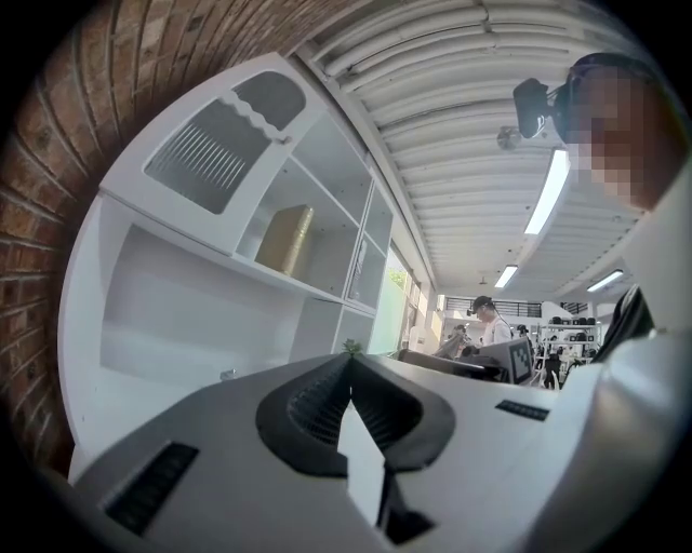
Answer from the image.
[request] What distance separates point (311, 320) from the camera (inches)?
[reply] Around 25.8 inches.
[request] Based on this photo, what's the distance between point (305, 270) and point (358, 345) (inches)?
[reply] Roughly 17.2 inches.
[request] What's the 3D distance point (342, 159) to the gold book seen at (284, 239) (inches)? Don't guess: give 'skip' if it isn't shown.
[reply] Estimated: 20.9 inches.
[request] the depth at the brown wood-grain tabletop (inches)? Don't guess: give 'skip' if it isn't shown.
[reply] skip
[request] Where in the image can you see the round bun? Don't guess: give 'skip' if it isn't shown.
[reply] skip
